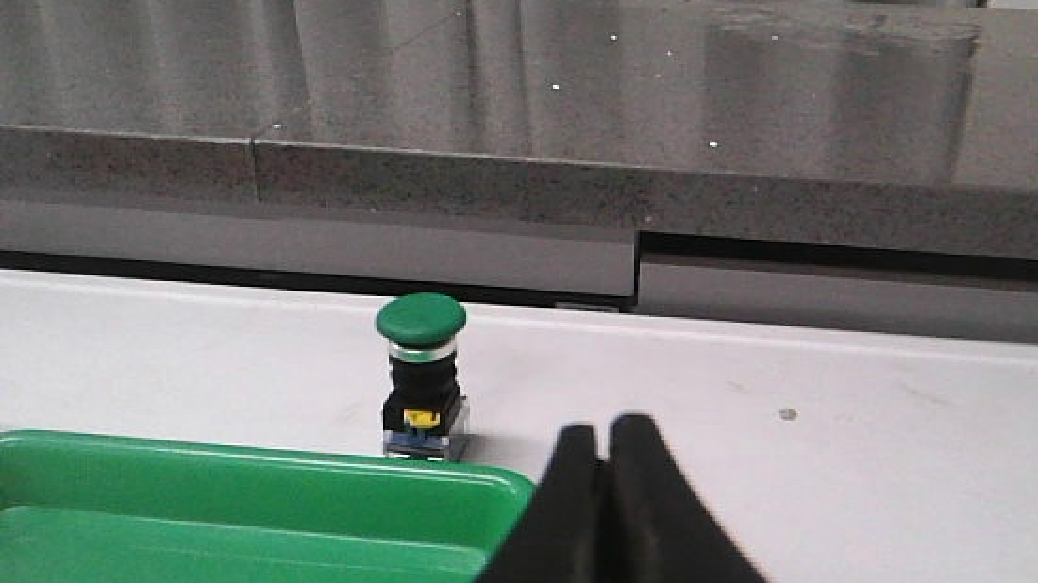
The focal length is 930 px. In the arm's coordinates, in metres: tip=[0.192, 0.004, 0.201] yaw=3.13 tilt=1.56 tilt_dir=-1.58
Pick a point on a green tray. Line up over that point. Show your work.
Green tray: pixel (178, 574)
Spot straight below the gripper: below the picture
Error right in the picture ≈ -0.159 m
Error up in the picture ≈ 0.189 m
Picture right, in the arm's axes = (cos(yaw), sin(yaw)) = (cos(3.13), sin(3.13)) = (-1.000, 0.012)
Picture up, in the arm's axes = (-sin(yaw), cos(yaw)) = (-0.012, -1.000)
Move = error right · picture right + error up · picture up = -0.159 · (-1.000, 0.012) + 0.189 · (-0.012, -1.000) = (0.157, -0.191) m
New position = tip + move = (0.192, 0.004) + (0.157, -0.191) = (0.349, -0.187) m
Length of the move = √(0.157² + (-0.191)²) = 0.247 m
Lined up before moving (within 0.02 m)? 0.247 ≥ 0.02, so no
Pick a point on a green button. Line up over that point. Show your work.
Green button: pixel (421, 319)
Spot straight below the gripper: below the picture
Error right in the picture ≈ -0.077 m
Error up in the picture ≈ 0.258 m
Picture right, in the arm's axes = (cos(yaw), sin(yaw)) = (cos(3.13), sin(3.13)) = (-1.000, 0.012)
Picture up, in the arm's axes = (-sin(yaw), cos(yaw)) = (-0.012, -1.000)
Move = error right · picture right + error up · picture up = -0.077 · (-1.000, 0.012) + 0.258 · (-0.012, -1.000) = (0.074, -0.259) m
New position = tip + move = (0.192, 0.004) + (0.074, -0.259) = (0.266, -0.255) m
Length of the move = √(0.074² + (-0.259)²) = 0.269 m
Lined up before moving (within 0.02 m)? 0.269 ≥ 0.02, so no
